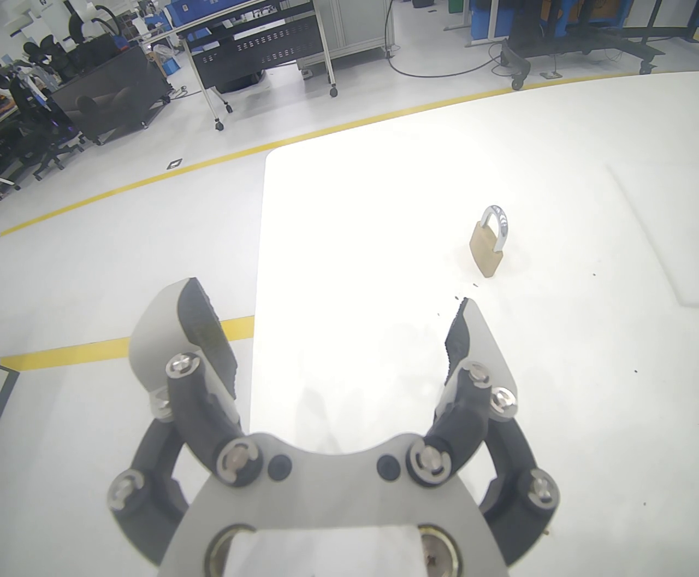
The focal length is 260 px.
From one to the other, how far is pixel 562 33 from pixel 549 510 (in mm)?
3058

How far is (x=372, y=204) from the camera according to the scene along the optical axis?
1.104 ft

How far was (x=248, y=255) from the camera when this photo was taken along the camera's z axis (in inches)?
52.77

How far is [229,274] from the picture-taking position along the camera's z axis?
1297 millimetres

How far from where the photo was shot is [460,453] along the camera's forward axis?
0.204ft

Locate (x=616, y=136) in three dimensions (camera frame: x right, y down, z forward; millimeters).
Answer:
(380, -207, 320)

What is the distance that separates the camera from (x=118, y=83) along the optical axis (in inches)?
97.81

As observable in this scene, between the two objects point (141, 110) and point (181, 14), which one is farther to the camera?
point (141, 110)

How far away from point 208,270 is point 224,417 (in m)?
1.431

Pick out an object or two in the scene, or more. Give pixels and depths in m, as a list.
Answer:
- padlock [487, 249]: 0.234 m

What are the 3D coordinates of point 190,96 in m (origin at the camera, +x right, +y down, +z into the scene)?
(-1.882, -2.431, 3.163)

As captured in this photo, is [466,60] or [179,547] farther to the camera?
[466,60]

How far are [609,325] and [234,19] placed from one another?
2.906m

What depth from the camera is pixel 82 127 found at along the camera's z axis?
2694mm

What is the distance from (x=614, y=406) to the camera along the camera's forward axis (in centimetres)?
17.7

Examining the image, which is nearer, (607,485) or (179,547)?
(179,547)

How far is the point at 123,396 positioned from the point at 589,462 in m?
1.446

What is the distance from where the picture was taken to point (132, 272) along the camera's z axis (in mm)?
1473
